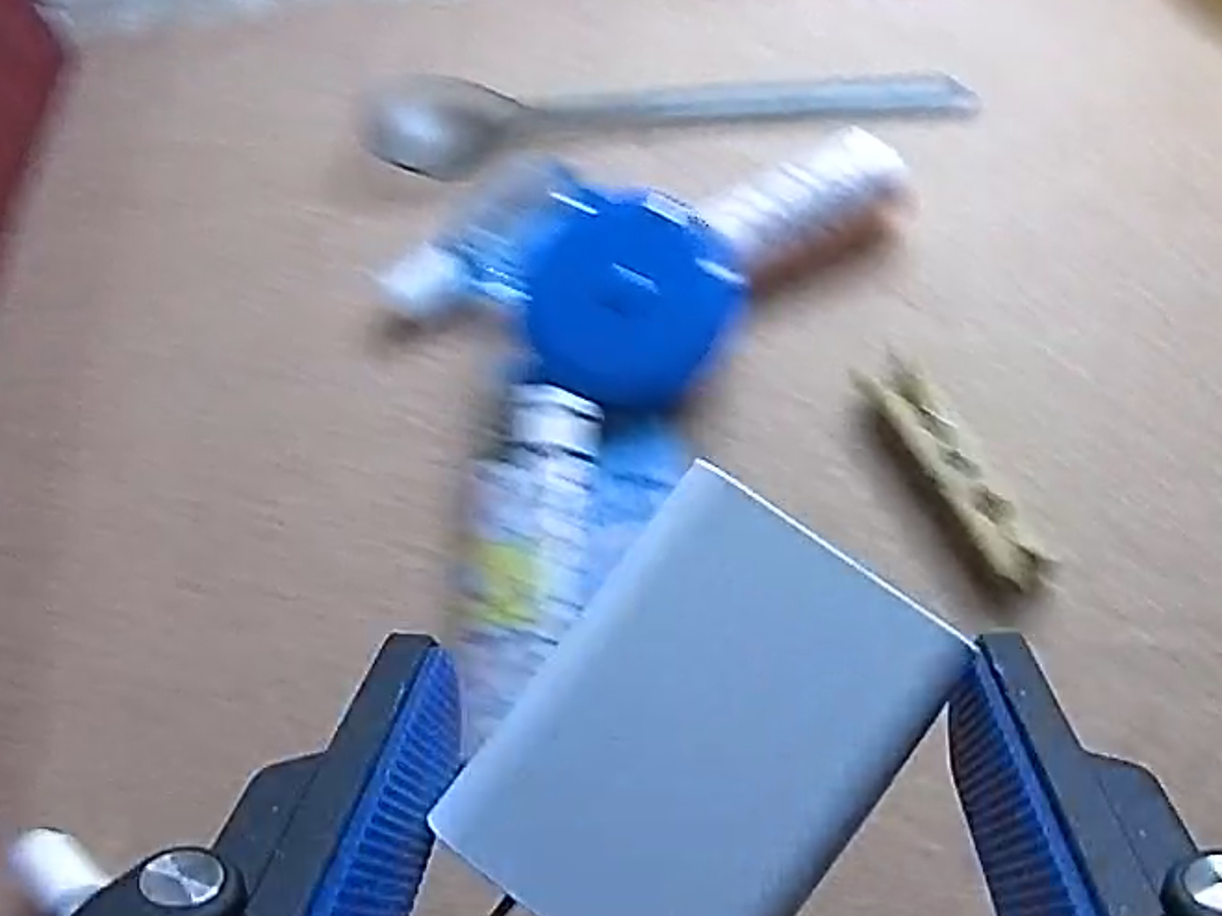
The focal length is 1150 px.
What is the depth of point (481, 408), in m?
0.271
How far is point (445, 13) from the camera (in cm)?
34.1
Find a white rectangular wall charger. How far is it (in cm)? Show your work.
Location: (740, 696)
Edges: (564, 639), (842, 846)
Apparent size = √((842 - 564)² + (846 - 639)²) = 347 px
True size ≈ 3.3 cm
Distance from the camera = focal length · true size / apparent size = 1150 · 3.3 / 347 = 10.9 cm
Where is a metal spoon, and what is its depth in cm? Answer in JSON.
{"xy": [431, 127], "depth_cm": 30.2}
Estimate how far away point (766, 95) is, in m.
0.313
